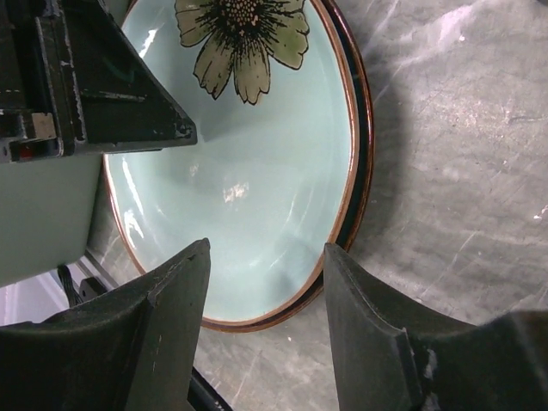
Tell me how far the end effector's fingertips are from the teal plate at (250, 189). 61 mm
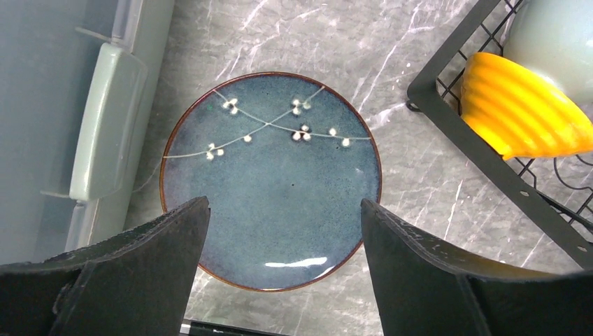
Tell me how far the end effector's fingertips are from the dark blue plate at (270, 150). 160 mm
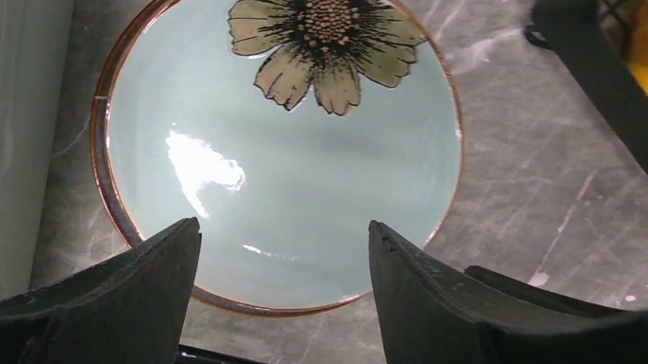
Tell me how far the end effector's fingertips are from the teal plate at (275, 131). 101 mm
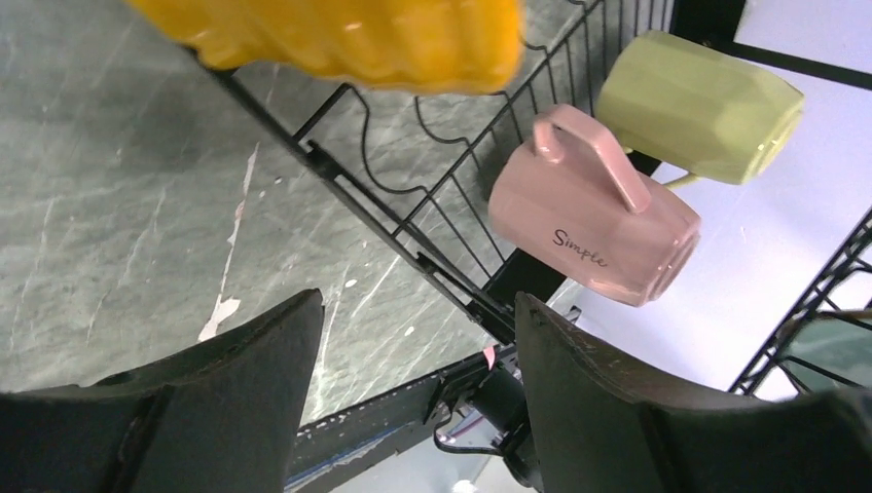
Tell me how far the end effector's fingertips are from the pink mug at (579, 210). 144 mm
